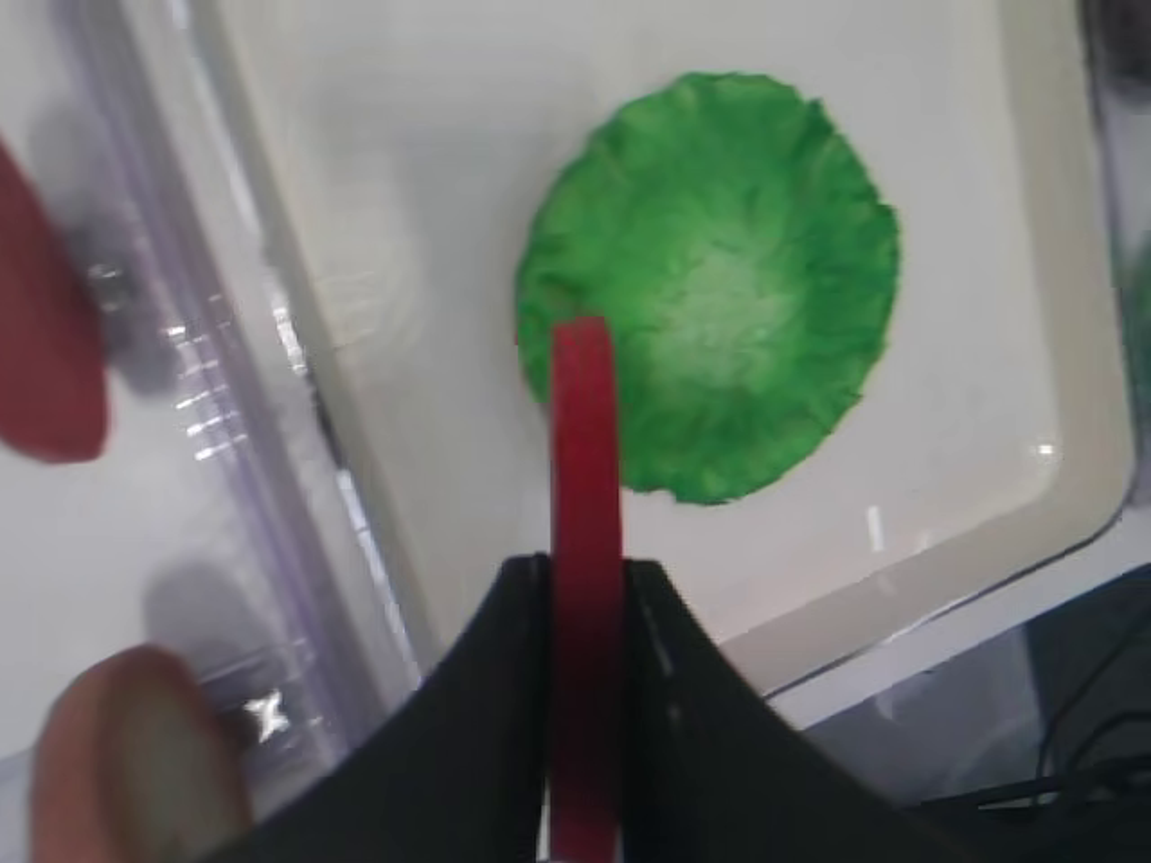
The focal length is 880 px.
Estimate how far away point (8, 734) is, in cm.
24.2
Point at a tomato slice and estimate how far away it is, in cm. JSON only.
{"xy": [585, 468], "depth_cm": 10.4}
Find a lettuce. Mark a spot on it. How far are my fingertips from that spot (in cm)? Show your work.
Where the fingertips would meet: at (585, 595), depth ~ 12.1 cm
Lettuce: at (720, 290), depth ~ 26.0 cm
Forward = object depth - fingertip depth = 26.0 - 12.1 = 13.9 cm
Right of the fingertips ~ 4.1 cm
Down from the fingertips ~ -5.8 cm
Distance = sqrt(forward**2 + right**2 + down**2) = sqrt(13.9**2 + 4.1**2 + (-5.8)**2) = 15.6 cm
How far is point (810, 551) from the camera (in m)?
0.30
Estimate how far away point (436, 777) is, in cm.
6.9
